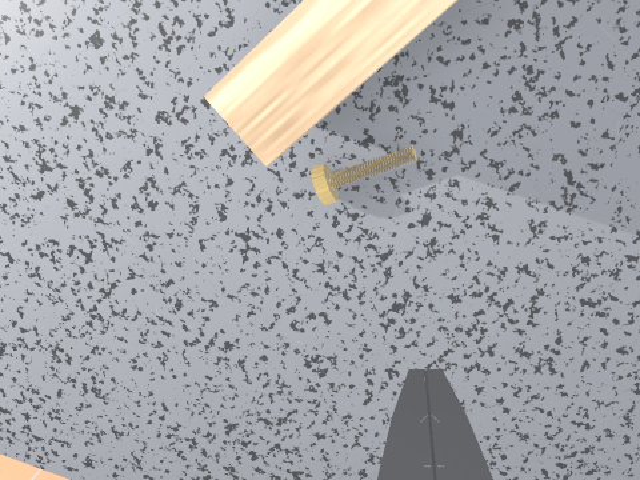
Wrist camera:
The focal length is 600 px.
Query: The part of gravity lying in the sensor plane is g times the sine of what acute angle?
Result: 22 degrees
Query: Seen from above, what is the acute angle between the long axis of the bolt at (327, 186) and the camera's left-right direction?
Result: 22 degrees
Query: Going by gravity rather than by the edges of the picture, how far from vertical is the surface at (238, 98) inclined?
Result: 90 degrees
